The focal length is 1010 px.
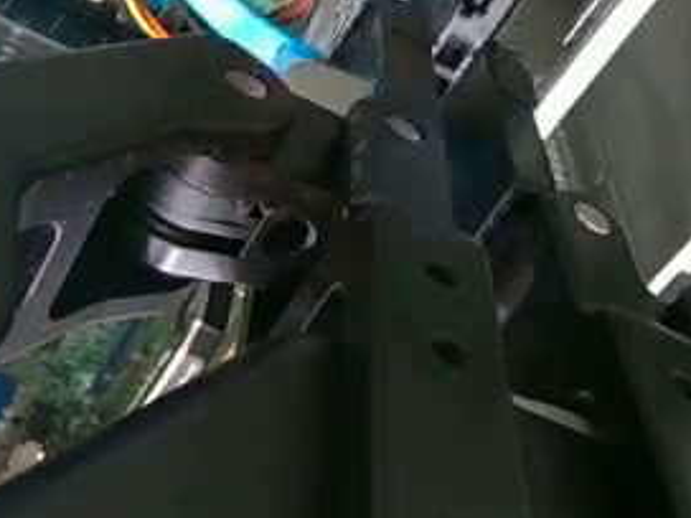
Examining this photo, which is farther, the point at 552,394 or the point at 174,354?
the point at 174,354

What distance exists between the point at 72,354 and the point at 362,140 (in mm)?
359

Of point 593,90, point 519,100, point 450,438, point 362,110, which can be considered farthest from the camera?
point 593,90

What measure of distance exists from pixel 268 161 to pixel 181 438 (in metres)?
0.041

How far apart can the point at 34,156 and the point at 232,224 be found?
0.028 m

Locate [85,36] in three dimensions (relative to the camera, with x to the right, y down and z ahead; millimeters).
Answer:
(-84, -72, 323)

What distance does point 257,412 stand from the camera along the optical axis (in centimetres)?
7.9

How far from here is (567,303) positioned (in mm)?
110

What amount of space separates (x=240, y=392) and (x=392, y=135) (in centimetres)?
4.4

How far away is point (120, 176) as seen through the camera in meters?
0.095

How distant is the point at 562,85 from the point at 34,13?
192 millimetres

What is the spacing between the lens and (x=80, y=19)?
326 mm

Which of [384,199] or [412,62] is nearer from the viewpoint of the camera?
[384,199]

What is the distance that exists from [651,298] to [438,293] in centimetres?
3.9

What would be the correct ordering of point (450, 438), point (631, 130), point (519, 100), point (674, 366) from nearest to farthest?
point (450, 438)
point (674, 366)
point (519, 100)
point (631, 130)

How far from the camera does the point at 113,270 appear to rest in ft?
0.345

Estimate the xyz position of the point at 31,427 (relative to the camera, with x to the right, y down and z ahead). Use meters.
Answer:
(-0.138, 0.073, 0.458)

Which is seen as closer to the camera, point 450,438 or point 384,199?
point 450,438

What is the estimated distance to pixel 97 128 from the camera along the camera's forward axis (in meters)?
0.092

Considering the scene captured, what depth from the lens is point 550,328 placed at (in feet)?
0.367

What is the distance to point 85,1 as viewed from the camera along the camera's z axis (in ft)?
1.082

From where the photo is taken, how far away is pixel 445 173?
0.112 meters

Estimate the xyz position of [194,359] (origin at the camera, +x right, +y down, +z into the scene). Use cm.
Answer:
(-5.1, 3.3, 34.7)
